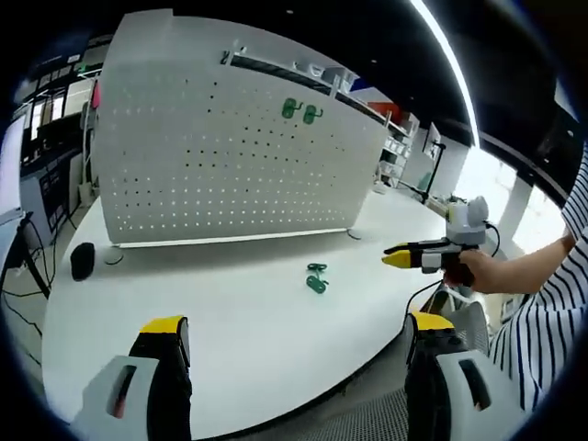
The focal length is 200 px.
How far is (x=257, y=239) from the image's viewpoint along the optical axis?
0.483 m

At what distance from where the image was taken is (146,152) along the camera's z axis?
24.9cm

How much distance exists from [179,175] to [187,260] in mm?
170

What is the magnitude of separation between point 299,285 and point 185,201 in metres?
0.285

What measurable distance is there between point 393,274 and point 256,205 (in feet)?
1.357

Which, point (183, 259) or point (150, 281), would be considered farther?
point (183, 259)

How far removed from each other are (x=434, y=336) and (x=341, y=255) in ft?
1.485

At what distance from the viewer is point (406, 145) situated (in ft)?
12.598

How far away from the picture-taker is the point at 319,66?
2.077 meters

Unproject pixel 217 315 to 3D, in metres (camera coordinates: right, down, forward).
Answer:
(-0.125, 0.142, 0.269)

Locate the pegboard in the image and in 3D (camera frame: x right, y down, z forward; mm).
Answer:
[220,156], at (-141, -131, 331)

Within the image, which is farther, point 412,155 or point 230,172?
point 412,155

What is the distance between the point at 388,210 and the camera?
3.417 ft

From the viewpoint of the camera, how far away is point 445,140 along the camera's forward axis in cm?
389.1

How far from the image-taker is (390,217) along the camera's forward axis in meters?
0.953

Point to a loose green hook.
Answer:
(317, 277)

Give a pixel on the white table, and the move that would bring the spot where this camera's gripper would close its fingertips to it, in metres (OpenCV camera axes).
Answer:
(230,303), offset (-0.108, 0.080, 0.173)

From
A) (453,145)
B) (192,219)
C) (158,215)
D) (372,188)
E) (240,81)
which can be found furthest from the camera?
(453,145)

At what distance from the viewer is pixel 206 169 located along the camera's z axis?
1.083 ft

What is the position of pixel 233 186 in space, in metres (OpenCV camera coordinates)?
(-0.126, -0.081, 0.379)
